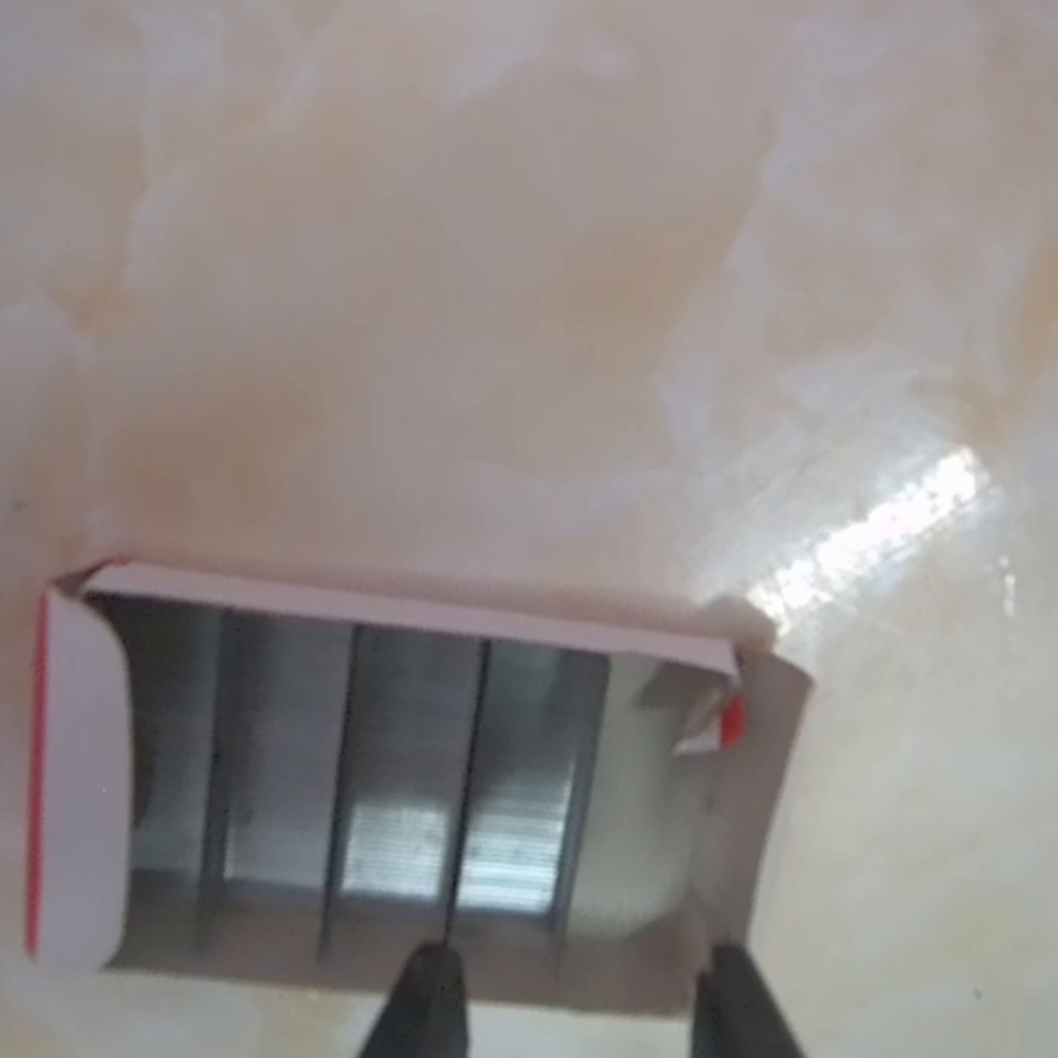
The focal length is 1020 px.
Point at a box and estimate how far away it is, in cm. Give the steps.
Position in the image: (333, 776)
Edge pixels: (31, 758), (770, 817)
Span in the image = √((770 − 31)² + (817 − 758)²) = 741 px
Real span ≈ 7.7 cm
Distance from the camera = focal length × real span ÷ span in the image = 1020 × 7.7 ÷ 741 = 10.6 cm
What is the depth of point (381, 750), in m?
0.111
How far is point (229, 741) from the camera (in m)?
0.108
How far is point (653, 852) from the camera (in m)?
0.116
